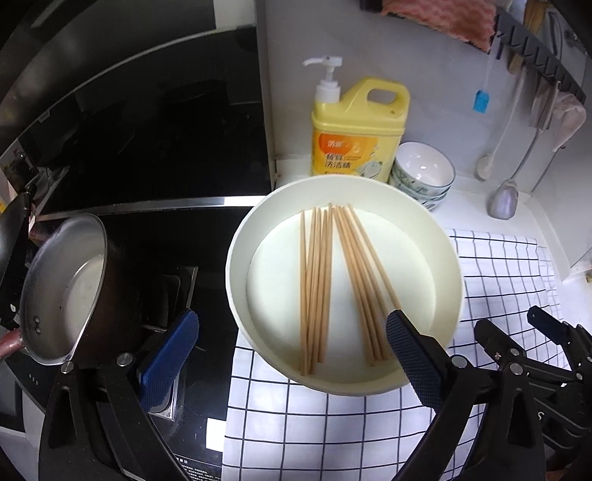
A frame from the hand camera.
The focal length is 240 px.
**Question:** Q: distance between pixel (410, 371) and pixel (366, 279)?
A) 22.2cm
B) 46.1cm
**Answer:** A) 22.2cm

**Question:** What's the straight distance from pixel (473, 117) over to pixel (322, 232)?
A) 89.5cm
B) 58.7cm
C) 38.5cm
D) 136.5cm
**Answer:** C) 38.5cm

**Question:** Which one is more in the foreground, pixel (345, 279) or pixel (410, 371)?
A) pixel (410, 371)
B) pixel (345, 279)
**Answer:** A) pixel (410, 371)

